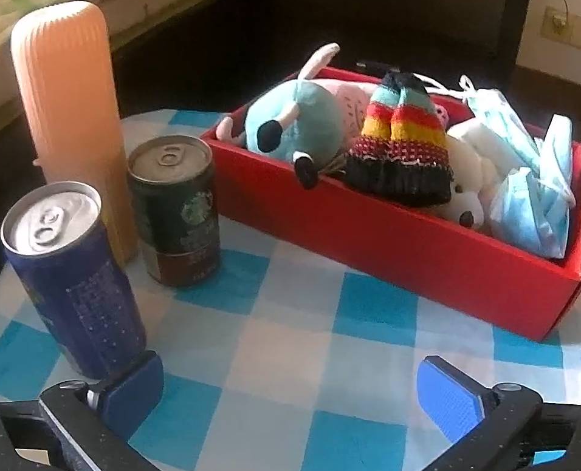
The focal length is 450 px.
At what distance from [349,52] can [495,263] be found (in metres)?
0.720

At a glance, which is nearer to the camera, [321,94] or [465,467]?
[465,467]

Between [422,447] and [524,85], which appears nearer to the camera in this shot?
[422,447]

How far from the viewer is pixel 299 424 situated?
242 millimetres

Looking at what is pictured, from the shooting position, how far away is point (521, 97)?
1128 mm

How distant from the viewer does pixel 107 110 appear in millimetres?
258

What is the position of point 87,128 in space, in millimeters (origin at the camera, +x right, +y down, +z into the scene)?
(-121, -65, 248)

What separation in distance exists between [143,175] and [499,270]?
0.224m

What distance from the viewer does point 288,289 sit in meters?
0.315

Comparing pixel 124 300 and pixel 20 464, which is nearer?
pixel 20 464

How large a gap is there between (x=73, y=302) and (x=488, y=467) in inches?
7.64

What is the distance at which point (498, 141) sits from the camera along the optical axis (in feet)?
1.015

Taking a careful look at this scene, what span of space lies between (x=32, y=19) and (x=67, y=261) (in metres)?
0.139

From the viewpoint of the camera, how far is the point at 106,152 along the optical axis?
10.45 inches

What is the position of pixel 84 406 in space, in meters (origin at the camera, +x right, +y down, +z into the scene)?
(-0.043, 0.036, 0.083)

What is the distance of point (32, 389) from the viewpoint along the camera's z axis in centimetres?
24.4

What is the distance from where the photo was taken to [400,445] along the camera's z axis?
232mm

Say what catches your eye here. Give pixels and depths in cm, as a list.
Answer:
- dark green can (175,212): 26.4 cm
- red box (415,243): 28.5 cm
- blue can (68,272): 19.0 cm
- teal plush (295,123): 31.2 cm
- tall peach bottle (68,101): 23.0 cm
- striped knit hat (400,145): 26.7 cm
